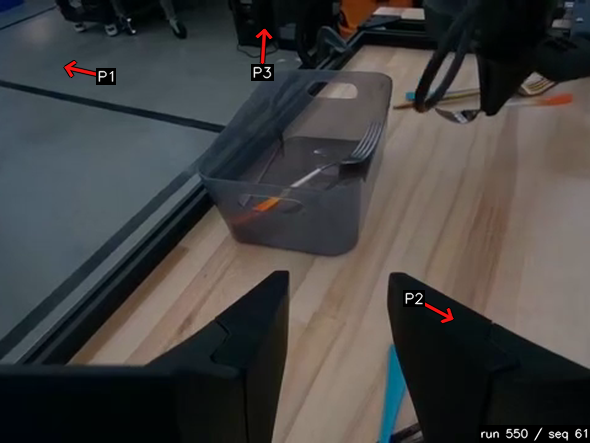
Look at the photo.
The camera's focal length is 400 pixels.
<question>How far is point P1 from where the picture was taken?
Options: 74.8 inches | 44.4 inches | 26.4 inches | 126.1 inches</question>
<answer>126.1 inches</answer>
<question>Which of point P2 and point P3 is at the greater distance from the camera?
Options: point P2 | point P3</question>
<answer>point P3</answer>
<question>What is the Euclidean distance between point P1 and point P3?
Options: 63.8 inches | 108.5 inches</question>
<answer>63.8 inches</answer>
